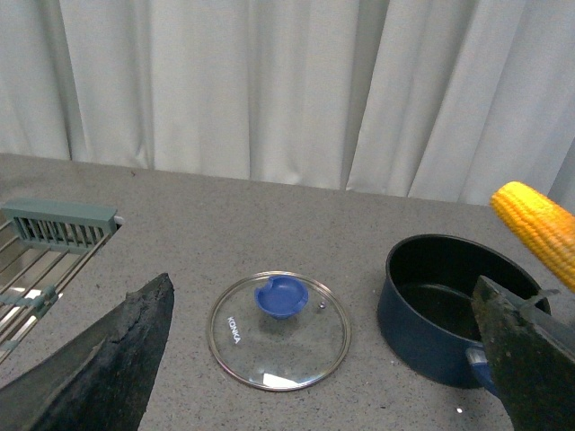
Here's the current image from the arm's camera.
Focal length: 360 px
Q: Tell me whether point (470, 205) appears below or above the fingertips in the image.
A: Point (470, 205) appears above the fingertips in the image.
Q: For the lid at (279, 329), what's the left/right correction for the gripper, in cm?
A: Best guess: 1.8cm left.
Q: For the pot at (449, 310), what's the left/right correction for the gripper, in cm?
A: Best guess: 20.1cm right.
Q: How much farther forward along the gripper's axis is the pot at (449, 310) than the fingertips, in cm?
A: 26.3cm ahead.
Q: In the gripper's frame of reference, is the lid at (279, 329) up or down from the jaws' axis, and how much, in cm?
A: Shift 25.8cm down.
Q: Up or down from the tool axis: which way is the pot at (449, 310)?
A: Shift down.
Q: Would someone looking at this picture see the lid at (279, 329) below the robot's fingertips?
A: Yes.
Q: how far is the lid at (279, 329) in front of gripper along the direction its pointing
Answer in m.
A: 0.225m in the pointing direction.
